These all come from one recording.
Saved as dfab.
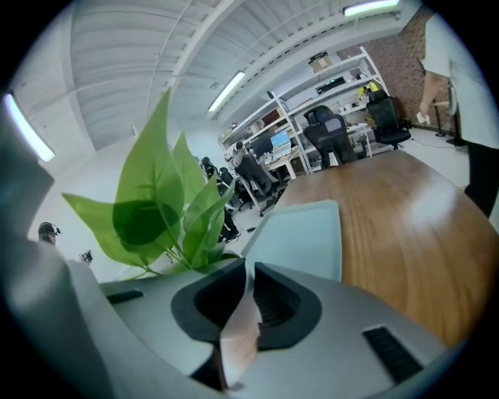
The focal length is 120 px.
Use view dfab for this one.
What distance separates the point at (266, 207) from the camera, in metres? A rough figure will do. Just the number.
2.2
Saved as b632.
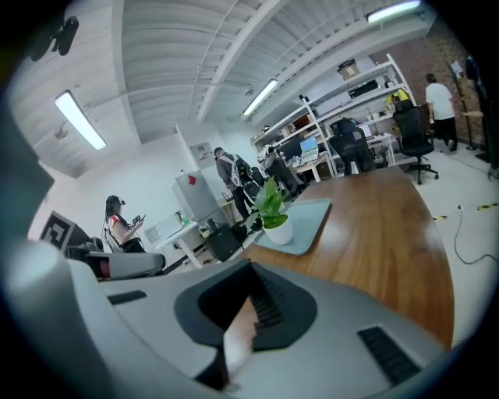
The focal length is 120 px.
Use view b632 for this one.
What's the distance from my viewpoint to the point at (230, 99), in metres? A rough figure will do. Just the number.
2.5
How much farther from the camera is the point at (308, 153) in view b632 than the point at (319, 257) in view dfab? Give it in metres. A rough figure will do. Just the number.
1.7
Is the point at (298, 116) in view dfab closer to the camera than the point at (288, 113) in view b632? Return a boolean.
True
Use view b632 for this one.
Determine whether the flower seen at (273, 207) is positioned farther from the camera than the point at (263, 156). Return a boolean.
False
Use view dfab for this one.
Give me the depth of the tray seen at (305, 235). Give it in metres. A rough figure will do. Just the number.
0.3
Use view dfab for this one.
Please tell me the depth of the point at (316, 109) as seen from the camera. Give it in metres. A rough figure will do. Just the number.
0.9
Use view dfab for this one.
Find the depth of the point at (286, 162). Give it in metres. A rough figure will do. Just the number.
1.6
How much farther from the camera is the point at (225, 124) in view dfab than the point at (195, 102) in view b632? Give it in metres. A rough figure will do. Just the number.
1.6
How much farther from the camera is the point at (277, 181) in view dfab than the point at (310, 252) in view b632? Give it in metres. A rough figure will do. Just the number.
1.4
